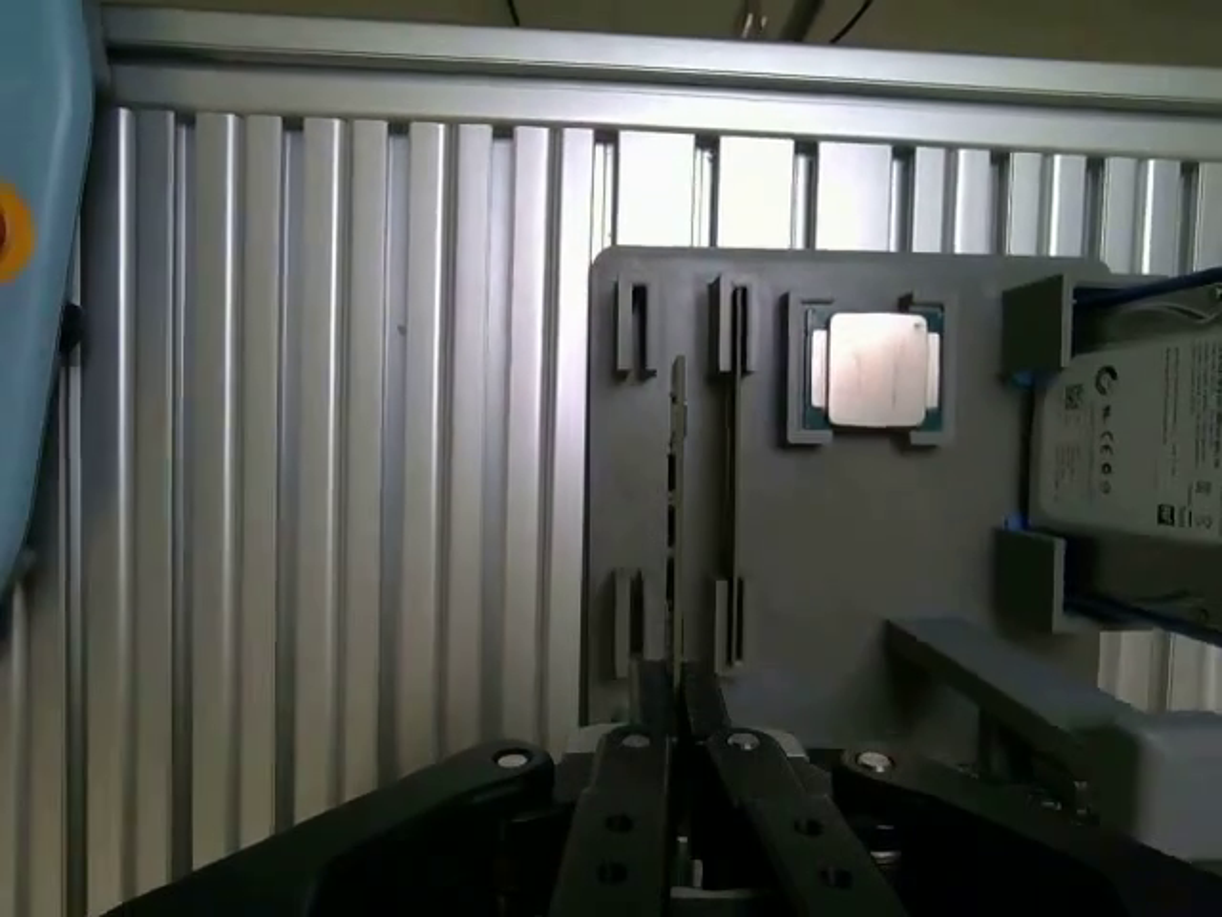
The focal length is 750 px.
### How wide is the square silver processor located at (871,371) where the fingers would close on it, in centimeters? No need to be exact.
About 5 cm

